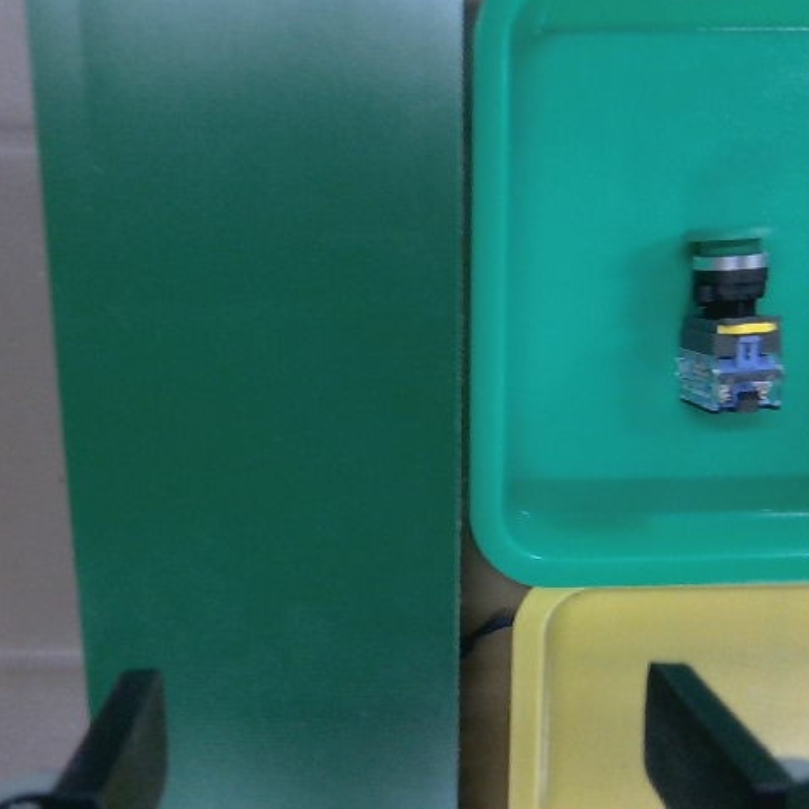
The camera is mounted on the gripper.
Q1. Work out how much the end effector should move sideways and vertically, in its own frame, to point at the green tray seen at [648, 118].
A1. right 0.121 m; up 0.164 m

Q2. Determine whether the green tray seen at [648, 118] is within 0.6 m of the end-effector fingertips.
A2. yes

